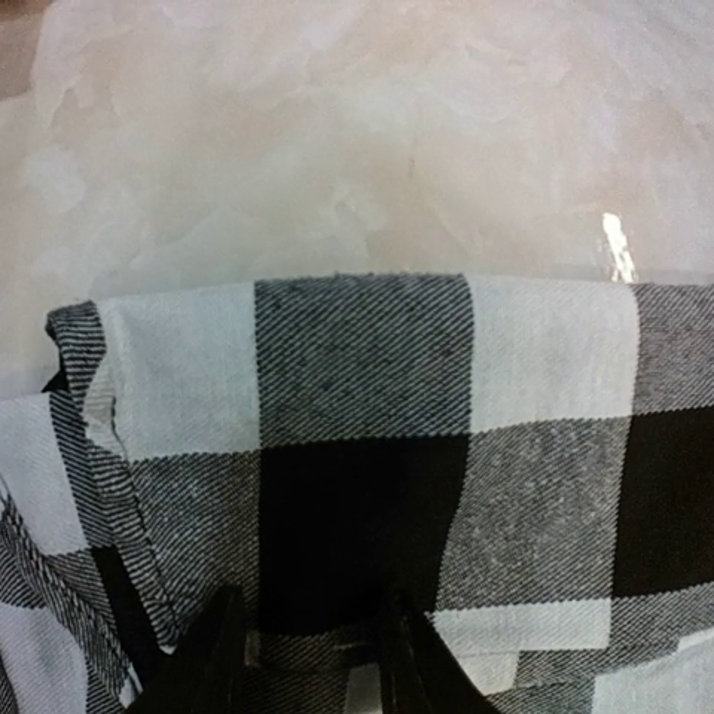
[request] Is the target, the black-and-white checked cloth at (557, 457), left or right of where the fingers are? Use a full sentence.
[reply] With respect to the fingers, the black-and-white checked cloth at (557, 457) is located on the right.
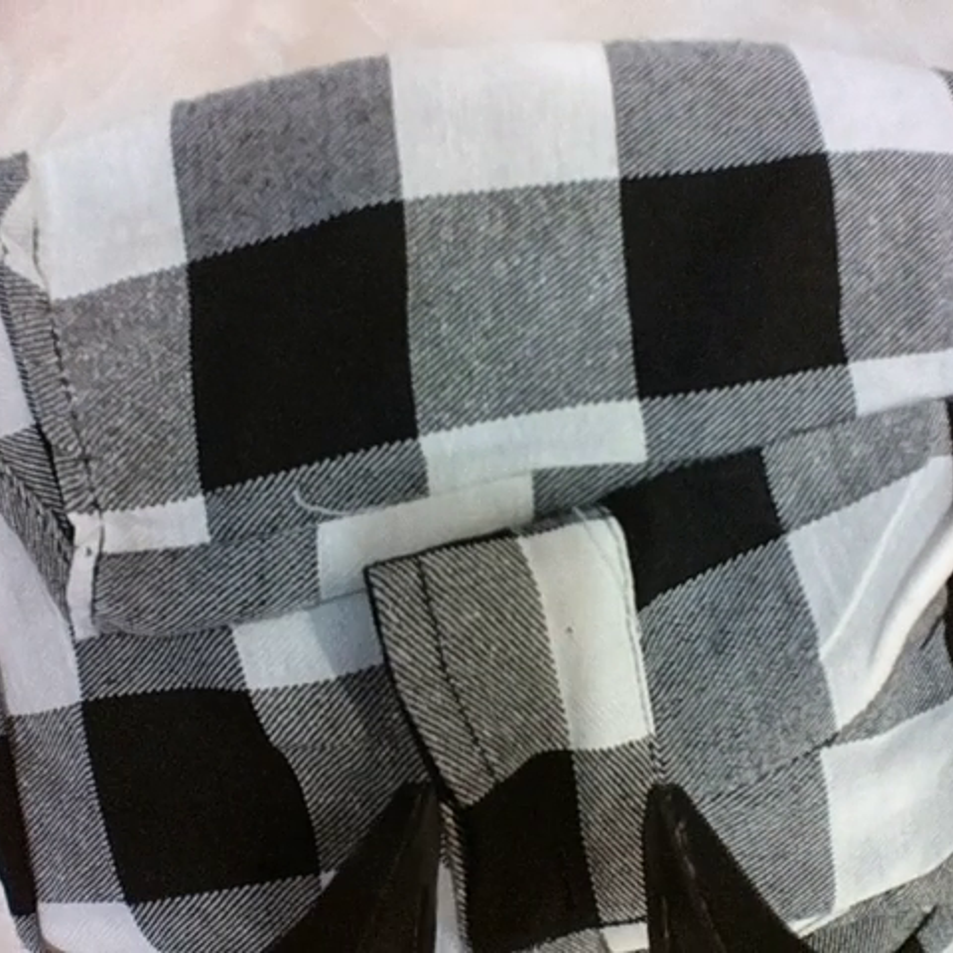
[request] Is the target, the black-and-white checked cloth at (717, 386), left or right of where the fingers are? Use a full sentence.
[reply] With respect to the fingers, the black-and-white checked cloth at (717, 386) is located on the right.
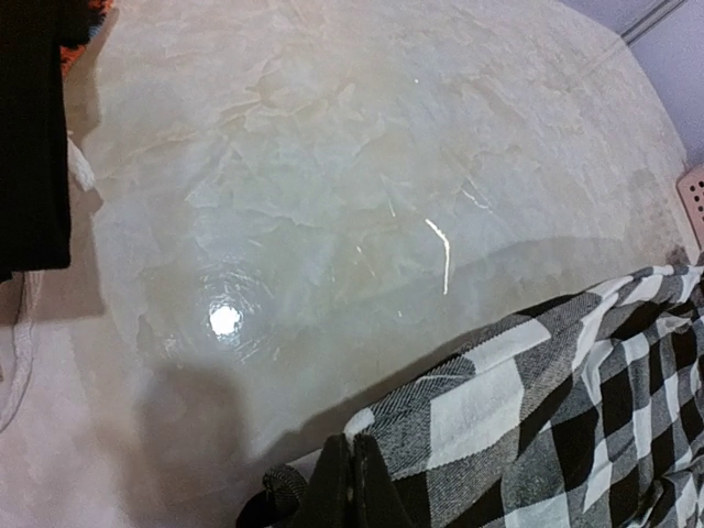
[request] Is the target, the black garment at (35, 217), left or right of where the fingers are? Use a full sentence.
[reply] With respect to the fingers, the black garment at (35, 217) is located on the left.
